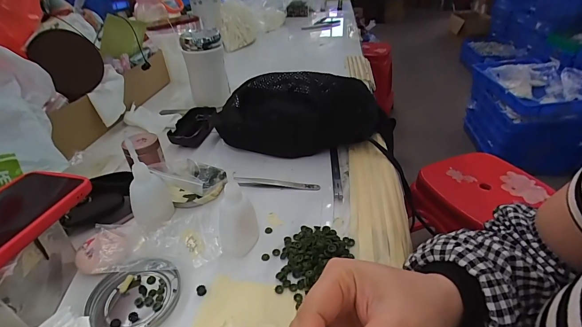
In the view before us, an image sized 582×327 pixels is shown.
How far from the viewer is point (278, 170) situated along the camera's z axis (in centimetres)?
45.5

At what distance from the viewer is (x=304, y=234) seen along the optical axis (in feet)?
1.107

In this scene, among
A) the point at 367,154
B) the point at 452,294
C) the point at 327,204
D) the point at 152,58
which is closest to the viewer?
the point at 452,294

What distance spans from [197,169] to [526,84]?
1.877 m

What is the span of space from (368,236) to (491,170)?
766 millimetres

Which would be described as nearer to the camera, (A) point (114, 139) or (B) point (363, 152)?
(B) point (363, 152)

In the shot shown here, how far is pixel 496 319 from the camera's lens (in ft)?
0.726

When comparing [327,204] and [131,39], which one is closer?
[327,204]

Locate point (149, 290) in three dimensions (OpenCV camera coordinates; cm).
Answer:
(-13.5, 12.1, 29.7)

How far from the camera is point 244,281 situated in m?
0.303

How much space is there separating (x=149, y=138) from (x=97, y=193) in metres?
0.095

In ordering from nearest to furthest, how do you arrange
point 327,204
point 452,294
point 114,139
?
1. point 452,294
2. point 327,204
3. point 114,139

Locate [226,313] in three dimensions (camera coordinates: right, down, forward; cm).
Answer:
(-5.8, 13.4, 27.6)

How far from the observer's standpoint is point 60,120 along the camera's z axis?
20.29 inches

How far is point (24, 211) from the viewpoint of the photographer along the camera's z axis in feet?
1.488

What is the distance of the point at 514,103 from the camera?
1.503 meters

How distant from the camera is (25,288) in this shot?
252 millimetres

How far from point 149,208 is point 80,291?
0.329 feet

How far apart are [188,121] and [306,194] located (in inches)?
11.15

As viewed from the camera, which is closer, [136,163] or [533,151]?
[136,163]

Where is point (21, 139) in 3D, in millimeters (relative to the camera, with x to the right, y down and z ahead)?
(-332, -29, 384)

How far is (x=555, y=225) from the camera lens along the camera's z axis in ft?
0.931

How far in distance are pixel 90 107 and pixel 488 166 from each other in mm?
1015
